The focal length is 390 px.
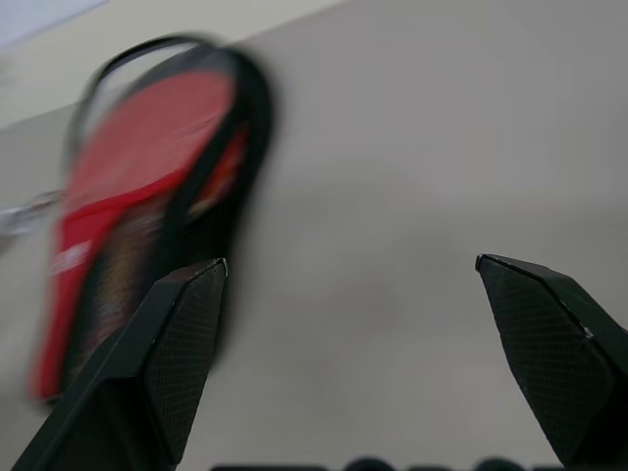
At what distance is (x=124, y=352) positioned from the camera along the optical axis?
0.06 metres

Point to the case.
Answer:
(138, 205)

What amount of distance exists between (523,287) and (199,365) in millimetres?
72

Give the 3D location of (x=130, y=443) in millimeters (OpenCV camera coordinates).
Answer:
(-29, 34, 63)

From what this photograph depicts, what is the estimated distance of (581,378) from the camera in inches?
2.57

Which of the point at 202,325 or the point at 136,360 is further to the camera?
the point at 202,325

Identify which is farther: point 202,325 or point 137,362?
point 202,325

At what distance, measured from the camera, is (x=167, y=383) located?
0.220ft

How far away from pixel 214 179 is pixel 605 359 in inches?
8.49

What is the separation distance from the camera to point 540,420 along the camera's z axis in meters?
0.08

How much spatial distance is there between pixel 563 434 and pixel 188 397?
71 mm

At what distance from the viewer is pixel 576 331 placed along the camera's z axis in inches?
2.62

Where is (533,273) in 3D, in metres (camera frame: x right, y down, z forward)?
(0.048, 0.008, 0.082)

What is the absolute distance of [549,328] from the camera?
0.07 meters

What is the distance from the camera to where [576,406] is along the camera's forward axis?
0.07 metres

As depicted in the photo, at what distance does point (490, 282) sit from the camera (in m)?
0.10

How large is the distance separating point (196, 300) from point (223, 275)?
2.3cm
